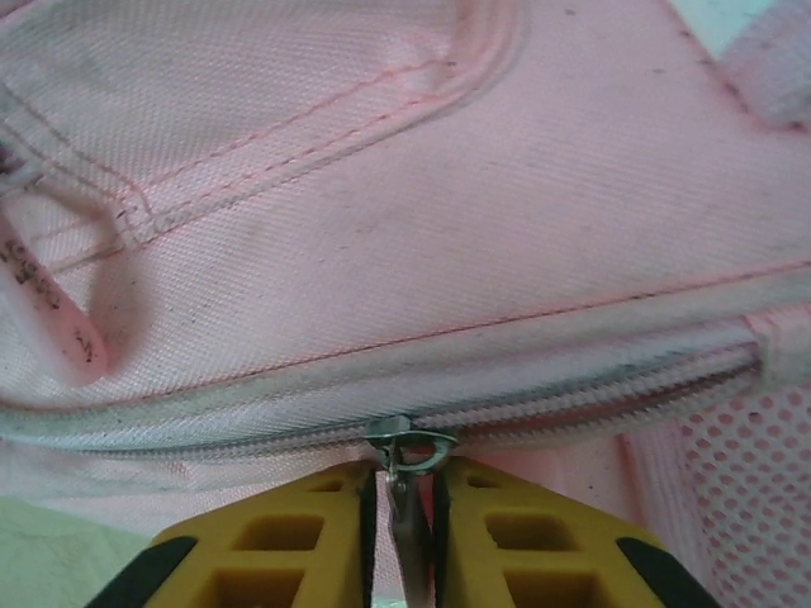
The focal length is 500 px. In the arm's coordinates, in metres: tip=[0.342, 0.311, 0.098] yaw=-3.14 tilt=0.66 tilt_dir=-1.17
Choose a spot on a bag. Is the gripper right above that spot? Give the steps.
Bag: pixel (271, 269)
Where the gripper would land: (406, 480)
Gap right in the image ≈ -0.016 m
Gap up in the image ≈ 0.037 m
Image right, in the arm's axes = (cos(yaw), sin(yaw)) = (cos(-3.14), sin(-3.14)) = (-1.000, -0.002)
Image up, in the arm's axes = (-sin(yaw), cos(yaw)) = (0.002, -1.000)
Move = gap right × image right + gap up × image up = -0.016 × (-1.000, -0.002) + 0.037 × (0.002, -1.000) = (0.016, -0.037) m
Target = tip + move = (0.342, 0.311) + (0.016, -0.037) = (0.358, 0.274) m
Distance to move = √(0.016² + (-0.037)²) = 0.040 m
Lined up (within 0.02 m)? 0.040 ≥ 0.02, so no
